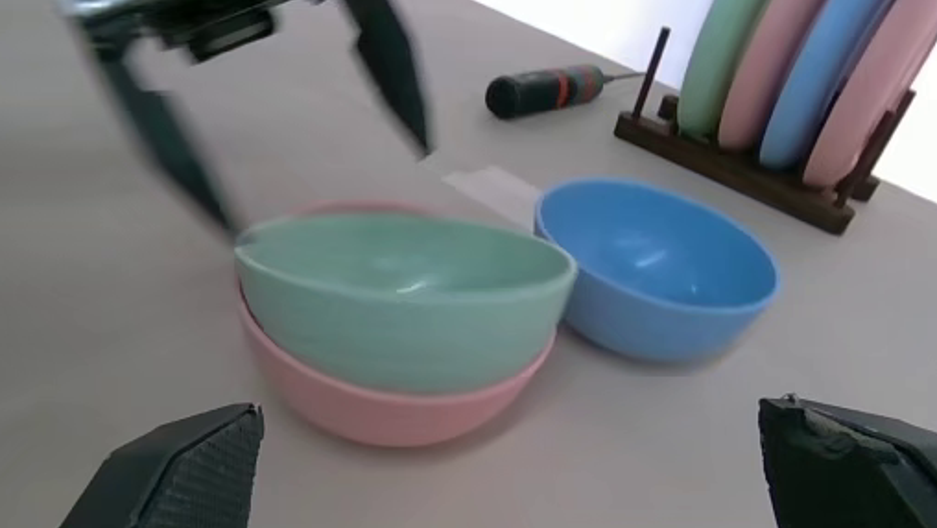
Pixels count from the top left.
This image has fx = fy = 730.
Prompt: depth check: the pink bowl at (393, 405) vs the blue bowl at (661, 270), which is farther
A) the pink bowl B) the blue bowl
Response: B) the blue bowl

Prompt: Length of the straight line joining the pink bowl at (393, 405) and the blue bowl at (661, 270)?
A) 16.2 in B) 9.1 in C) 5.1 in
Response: B) 9.1 in

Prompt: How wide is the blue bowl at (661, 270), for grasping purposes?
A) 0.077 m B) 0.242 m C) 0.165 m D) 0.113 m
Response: D) 0.113 m

